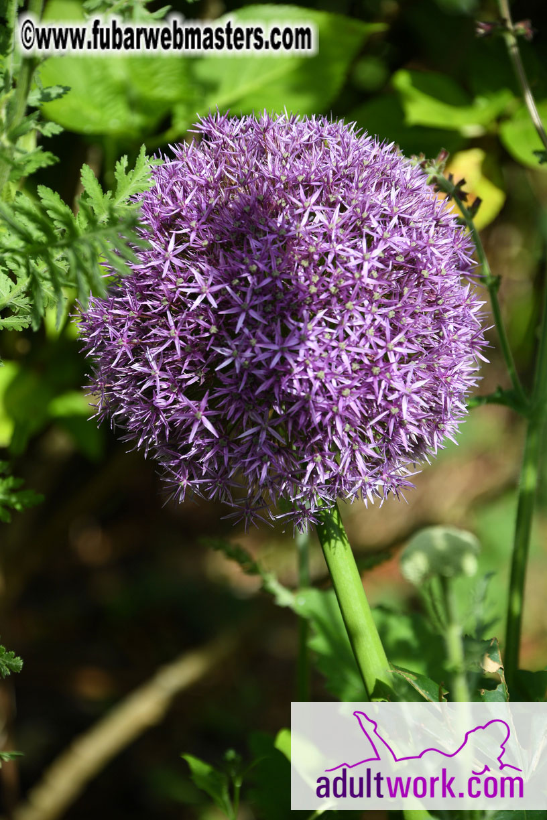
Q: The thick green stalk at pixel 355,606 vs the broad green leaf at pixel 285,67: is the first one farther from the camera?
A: Nope.
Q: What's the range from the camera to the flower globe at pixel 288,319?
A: 0.244 metres.
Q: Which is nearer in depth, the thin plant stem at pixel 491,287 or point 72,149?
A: The thin plant stem at pixel 491,287.
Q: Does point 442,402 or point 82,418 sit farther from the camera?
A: Point 82,418.
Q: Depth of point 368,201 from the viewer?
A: 0.253 metres.
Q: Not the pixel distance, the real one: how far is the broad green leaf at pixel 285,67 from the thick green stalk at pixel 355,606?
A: 0.219 metres.
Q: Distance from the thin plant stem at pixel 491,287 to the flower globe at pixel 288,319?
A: 0.079 metres.
